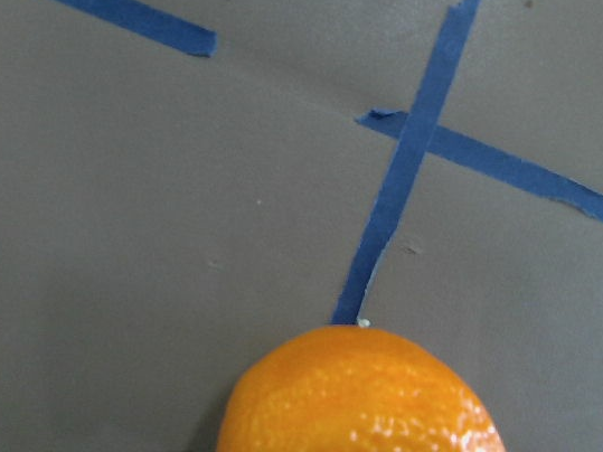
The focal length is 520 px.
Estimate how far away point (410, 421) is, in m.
0.110
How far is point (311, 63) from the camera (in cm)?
16.9
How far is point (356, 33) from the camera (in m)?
0.172
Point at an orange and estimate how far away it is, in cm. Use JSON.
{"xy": [345, 387], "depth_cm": 11.5}
